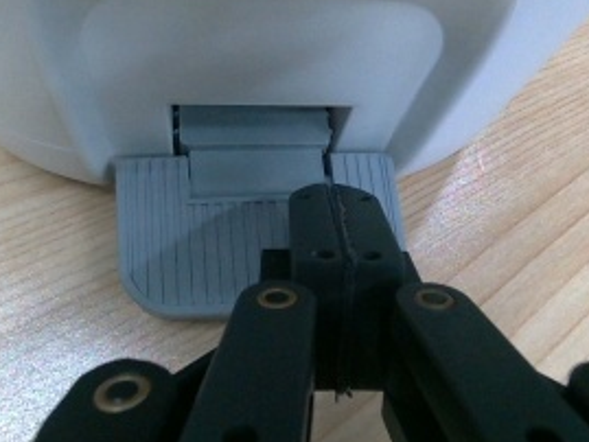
Pixel <401, 125> and pixel <73, 248>: distance? Use cm. Leave out the unit.
8.5

Depth estimate for pixel <327, 145>, please. Use cm. Leave out the unit.
12.2

Which one is less deep in the scene, pixel <104, 88> or pixel <401, 125>?
pixel <104, 88>

What's the straight distance from the bin pedal located at <195, 261> over to pixel <318, 434>? Use cm. Leave out the unit.
4.8

